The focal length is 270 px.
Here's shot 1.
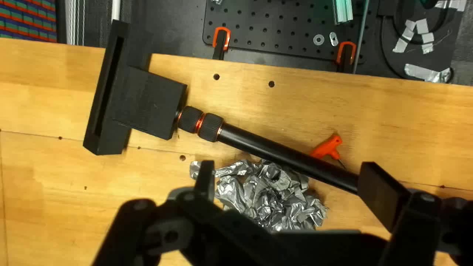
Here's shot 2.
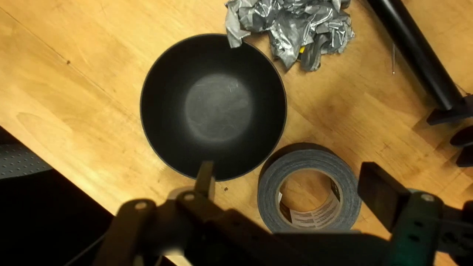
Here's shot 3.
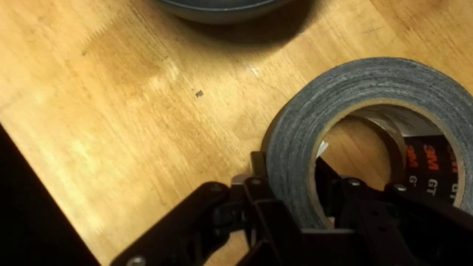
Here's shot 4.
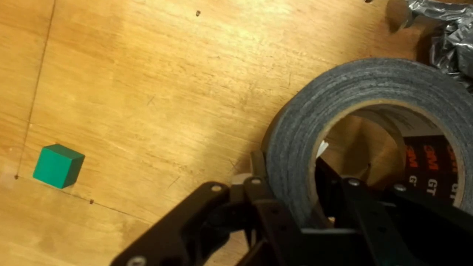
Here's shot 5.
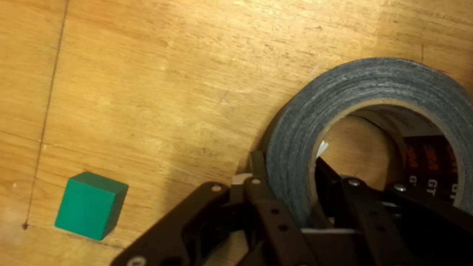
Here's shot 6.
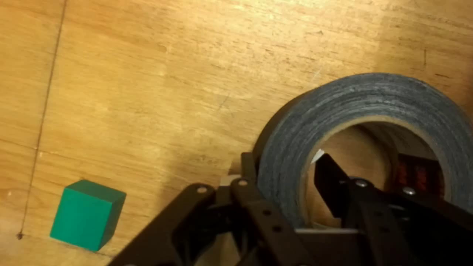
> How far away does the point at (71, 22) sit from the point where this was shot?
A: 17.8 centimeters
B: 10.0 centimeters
A
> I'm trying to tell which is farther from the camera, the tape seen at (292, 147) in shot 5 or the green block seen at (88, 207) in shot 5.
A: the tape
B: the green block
B
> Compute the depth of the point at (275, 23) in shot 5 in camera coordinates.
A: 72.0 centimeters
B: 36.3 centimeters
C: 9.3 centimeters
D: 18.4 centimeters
D
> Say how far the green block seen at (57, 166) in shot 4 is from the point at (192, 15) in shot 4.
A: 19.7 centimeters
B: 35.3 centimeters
A
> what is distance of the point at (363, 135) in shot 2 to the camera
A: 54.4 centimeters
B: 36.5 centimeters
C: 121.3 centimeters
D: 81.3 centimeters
B
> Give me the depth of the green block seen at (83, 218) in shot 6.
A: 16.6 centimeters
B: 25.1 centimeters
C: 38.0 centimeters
A
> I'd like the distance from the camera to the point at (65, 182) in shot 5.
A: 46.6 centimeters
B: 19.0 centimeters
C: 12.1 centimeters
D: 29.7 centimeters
B
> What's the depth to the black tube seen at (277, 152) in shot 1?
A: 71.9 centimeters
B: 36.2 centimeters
B
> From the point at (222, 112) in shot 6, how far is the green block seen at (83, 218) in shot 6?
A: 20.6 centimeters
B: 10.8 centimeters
B
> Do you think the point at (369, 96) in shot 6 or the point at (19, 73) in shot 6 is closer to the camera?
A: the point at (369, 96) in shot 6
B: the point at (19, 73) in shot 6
A
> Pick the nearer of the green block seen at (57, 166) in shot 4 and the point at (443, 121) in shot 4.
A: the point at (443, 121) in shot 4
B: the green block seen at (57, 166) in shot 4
A
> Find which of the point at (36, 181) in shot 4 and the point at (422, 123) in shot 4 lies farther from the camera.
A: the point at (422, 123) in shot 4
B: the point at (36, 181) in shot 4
B
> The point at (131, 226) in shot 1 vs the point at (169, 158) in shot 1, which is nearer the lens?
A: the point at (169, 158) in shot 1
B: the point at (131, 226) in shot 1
B
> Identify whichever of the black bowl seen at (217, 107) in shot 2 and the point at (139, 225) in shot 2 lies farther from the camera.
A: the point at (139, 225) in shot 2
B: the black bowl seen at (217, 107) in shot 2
B
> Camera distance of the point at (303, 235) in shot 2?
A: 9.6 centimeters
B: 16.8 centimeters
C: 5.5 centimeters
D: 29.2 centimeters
A
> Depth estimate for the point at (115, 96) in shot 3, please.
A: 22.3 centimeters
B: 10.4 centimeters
A
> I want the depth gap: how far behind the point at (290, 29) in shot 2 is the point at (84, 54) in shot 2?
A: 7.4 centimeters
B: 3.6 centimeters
A
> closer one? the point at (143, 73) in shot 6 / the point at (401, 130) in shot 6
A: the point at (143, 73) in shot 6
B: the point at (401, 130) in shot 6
B
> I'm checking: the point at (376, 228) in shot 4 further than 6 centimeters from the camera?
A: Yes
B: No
A
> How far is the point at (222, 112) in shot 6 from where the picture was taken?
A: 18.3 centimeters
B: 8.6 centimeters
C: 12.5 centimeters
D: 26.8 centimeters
A
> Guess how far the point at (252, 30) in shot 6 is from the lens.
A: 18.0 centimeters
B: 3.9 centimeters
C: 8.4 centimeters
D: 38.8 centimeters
A
